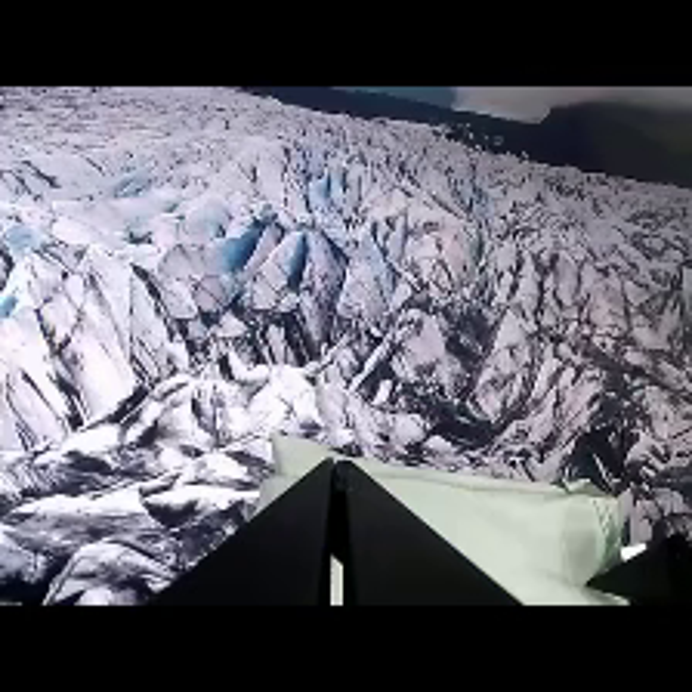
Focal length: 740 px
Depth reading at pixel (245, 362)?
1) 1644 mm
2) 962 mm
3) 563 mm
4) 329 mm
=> 3
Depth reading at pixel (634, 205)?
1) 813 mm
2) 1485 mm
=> 1
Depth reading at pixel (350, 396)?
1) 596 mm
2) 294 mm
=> 1
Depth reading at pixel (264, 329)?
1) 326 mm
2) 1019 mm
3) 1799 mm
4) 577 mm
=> 4
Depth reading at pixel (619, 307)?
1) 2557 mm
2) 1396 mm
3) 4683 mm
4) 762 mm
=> 4
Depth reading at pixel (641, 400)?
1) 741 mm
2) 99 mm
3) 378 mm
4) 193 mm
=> 1
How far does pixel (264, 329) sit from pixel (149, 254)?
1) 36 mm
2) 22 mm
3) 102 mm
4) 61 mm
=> 3
